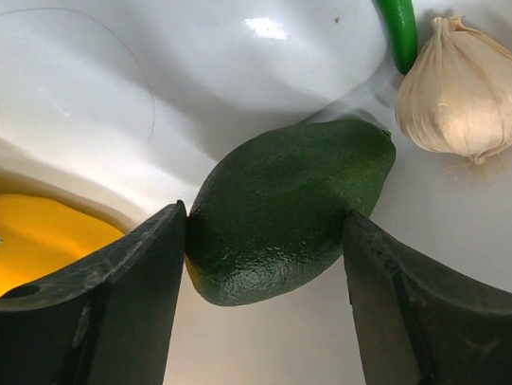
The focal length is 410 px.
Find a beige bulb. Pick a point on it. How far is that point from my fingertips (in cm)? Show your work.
Where the fingertips would meet: pixel (263, 215), depth ≈ 14.9 cm
Beige bulb: pixel (472, 92), depth ≈ 13.5 cm
Ahead = object depth - fingertip depth = 13.5 - 14.9 = -1.4 cm
Right of the fingertips ≈ 7.0 cm
Down from the fingertips ≈ -4.2 cm
Distance = sqrt(ahead^2 + right^2 + down^2) = sqrt((-1.4)^2 + 7.0^2 + (-4.2)^2) = 8.3 cm
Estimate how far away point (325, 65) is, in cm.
16.3
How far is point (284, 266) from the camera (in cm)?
13.8
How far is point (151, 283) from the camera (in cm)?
10.3
